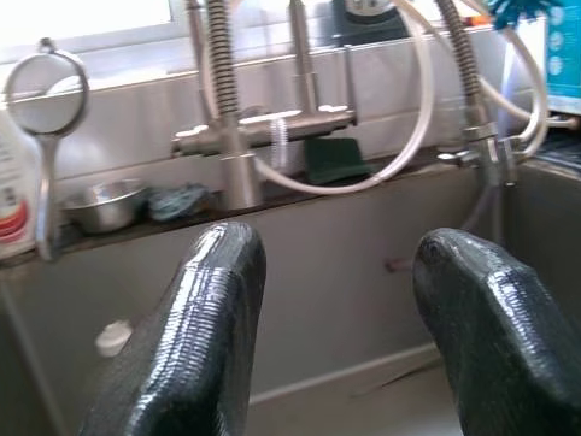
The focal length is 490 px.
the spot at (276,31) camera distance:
21.7 in
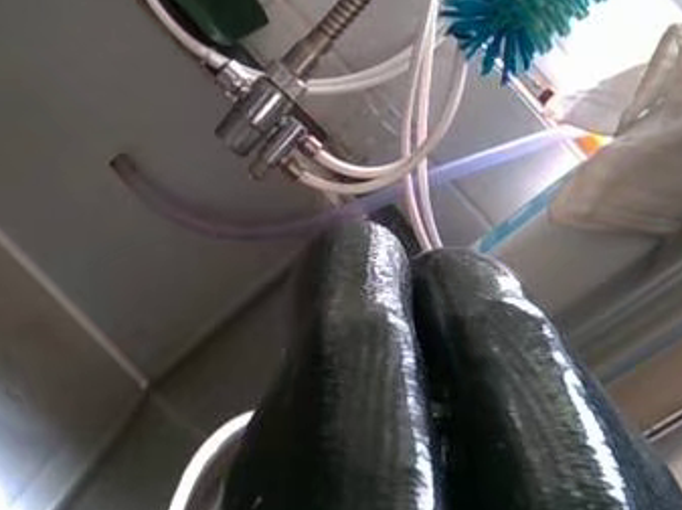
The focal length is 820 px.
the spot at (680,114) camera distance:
18.0 in
